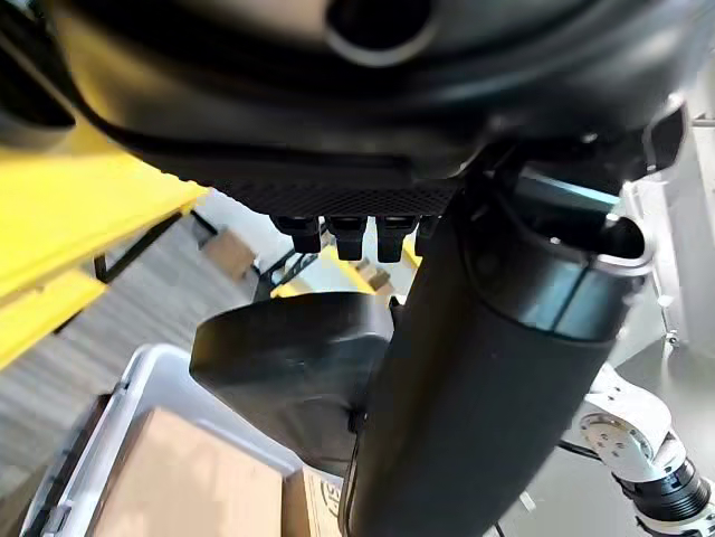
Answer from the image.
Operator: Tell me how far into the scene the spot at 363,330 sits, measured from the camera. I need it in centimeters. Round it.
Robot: 13 centimeters.
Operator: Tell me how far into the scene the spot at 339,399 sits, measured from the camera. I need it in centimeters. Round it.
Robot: 14 centimeters.
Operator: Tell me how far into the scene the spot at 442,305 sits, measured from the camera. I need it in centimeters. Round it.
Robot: 6 centimeters.
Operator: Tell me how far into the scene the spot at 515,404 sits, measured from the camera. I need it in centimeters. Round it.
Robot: 6 centimeters.
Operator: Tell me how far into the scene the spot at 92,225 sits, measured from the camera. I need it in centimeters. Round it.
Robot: 41 centimeters.
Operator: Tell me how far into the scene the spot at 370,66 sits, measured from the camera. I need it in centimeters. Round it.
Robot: 4 centimeters.
